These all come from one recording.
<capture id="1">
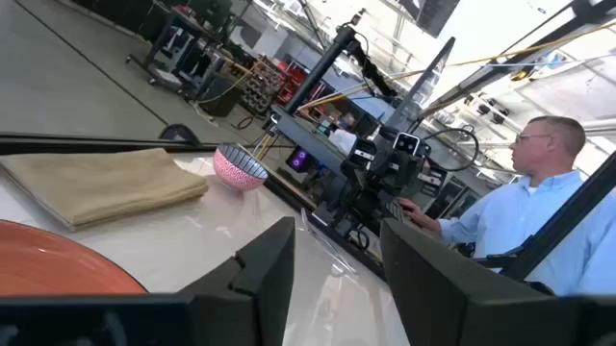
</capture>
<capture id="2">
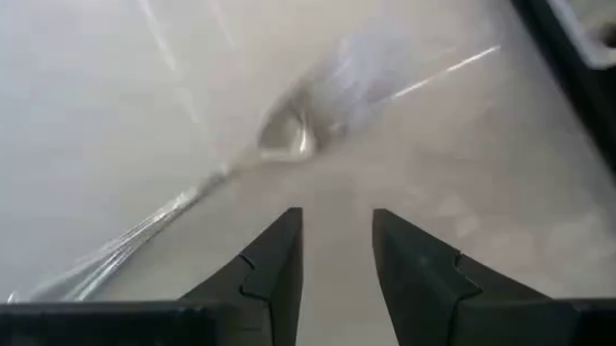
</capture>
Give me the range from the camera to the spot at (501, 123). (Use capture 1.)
approx. 4.762 m

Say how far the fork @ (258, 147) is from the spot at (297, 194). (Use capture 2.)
approx. 0.026 m

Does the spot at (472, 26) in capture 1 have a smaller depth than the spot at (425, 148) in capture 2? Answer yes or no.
no

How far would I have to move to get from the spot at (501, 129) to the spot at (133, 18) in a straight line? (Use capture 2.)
approx. 0.171 m

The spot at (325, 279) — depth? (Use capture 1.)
approx. 0.623 m

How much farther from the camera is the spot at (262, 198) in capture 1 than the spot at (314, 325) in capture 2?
0.589 m

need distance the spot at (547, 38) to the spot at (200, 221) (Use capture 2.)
approx. 0.170 m

